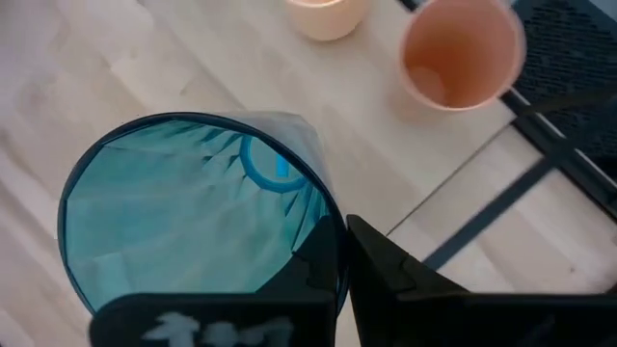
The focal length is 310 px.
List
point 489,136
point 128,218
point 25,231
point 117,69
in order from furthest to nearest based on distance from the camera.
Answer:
point 25,231
point 117,69
point 489,136
point 128,218

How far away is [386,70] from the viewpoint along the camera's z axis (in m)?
0.327

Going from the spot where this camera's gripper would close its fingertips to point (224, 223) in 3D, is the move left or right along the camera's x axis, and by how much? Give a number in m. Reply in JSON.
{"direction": "left", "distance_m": 0.052}

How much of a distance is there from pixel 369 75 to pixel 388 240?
0.279 meters

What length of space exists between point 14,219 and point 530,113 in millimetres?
694

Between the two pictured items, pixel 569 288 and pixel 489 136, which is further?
pixel 569 288

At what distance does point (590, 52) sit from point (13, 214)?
1020 mm

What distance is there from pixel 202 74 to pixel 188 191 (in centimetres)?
30.8

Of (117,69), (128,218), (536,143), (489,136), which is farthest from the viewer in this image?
(117,69)

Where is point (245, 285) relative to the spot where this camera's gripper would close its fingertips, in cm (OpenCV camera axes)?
(-3.9, 3.0, 2.6)

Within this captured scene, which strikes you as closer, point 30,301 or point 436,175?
point 436,175

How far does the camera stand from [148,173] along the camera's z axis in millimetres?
126

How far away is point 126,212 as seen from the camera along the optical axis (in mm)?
125

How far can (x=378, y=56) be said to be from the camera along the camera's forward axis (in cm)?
32.7

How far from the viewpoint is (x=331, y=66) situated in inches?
13.20

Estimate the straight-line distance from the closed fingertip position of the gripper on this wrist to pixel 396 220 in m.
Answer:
0.239

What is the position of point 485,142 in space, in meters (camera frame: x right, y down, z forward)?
(0.181, -0.034, 0.318)

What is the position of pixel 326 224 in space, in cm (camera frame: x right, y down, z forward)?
(0.5, 1.5, 9.5)

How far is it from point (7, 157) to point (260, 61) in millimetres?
411

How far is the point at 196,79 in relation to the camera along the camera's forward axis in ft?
1.330

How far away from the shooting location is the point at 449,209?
0.366 meters

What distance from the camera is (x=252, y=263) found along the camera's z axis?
5.56 inches

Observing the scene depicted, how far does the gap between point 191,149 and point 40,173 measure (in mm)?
455

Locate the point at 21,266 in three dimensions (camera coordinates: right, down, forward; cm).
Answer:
(-42.3, 13.5, 45.3)

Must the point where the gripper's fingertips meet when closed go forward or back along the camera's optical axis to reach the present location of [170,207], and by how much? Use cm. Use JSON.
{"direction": "forward", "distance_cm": 2.7}

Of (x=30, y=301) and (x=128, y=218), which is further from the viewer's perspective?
(x=30, y=301)

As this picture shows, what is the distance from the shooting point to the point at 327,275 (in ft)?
0.211
